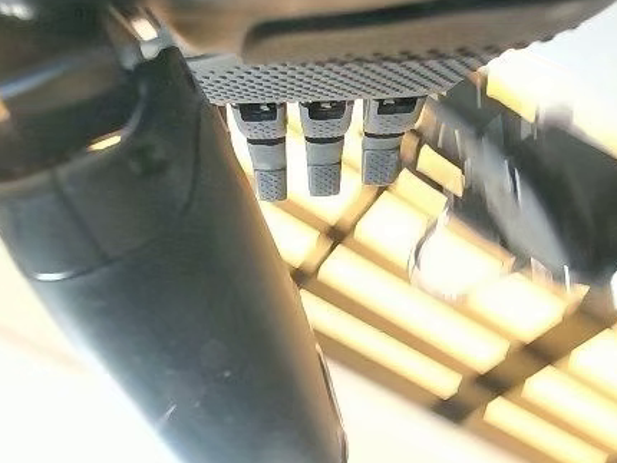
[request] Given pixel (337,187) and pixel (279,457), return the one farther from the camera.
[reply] Pixel (337,187).
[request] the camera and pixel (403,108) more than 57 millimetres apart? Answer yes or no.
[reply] Yes.
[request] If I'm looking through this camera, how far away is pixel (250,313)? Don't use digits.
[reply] Sixty-three millimetres.
